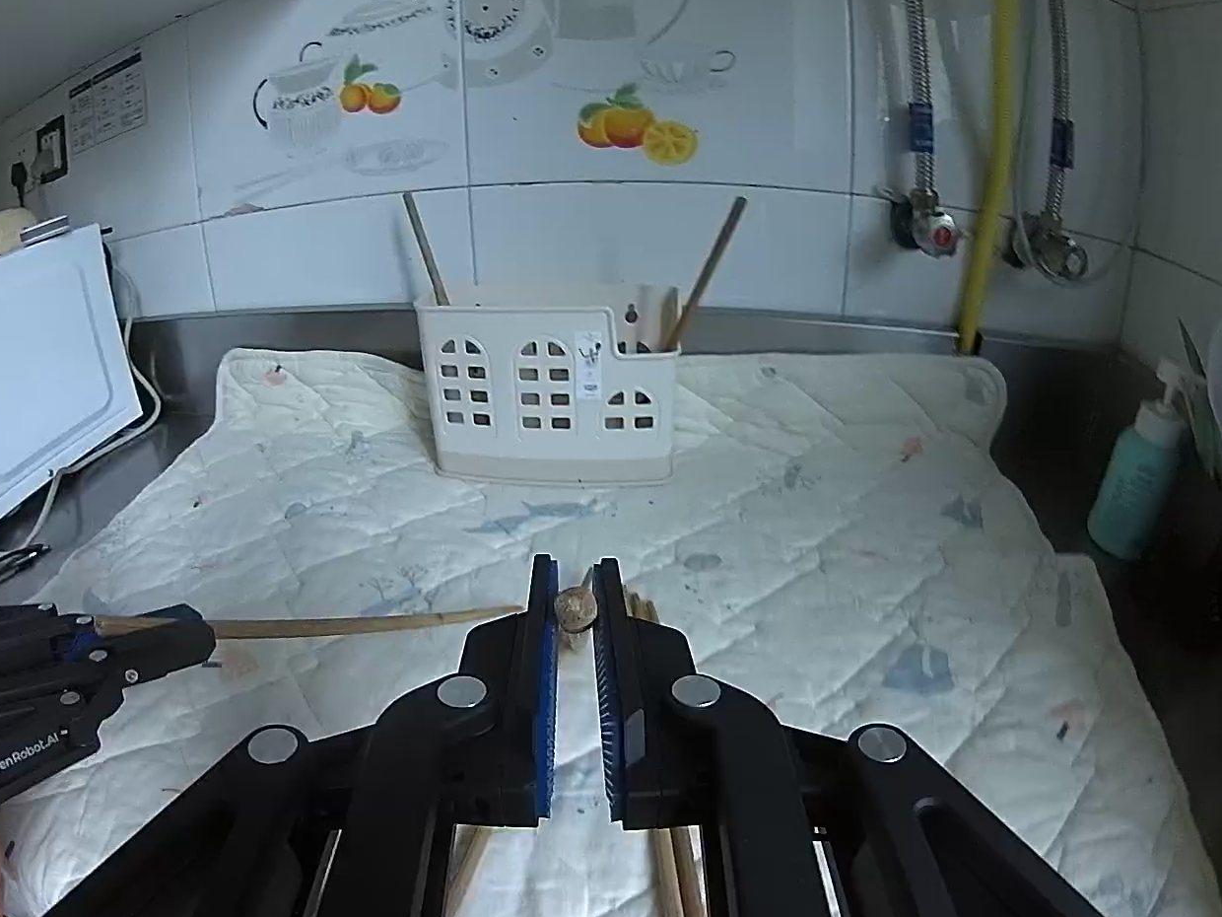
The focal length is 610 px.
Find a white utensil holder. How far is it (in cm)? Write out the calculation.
Location: (544, 382)
Endpoints: (427, 384), (674, 384)
Span in pixels = 674 − 427 = 247 px
Physical span ≈ 18.7 cm
Depth = focal length × physical span ÷ span in pixels = 610 × 18.7 ÷ 247 = 46.2 cm
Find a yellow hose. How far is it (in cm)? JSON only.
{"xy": [1003, 26], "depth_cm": 29.5}
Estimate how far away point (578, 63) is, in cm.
44.1
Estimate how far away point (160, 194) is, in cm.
56.0
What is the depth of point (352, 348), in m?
0.57
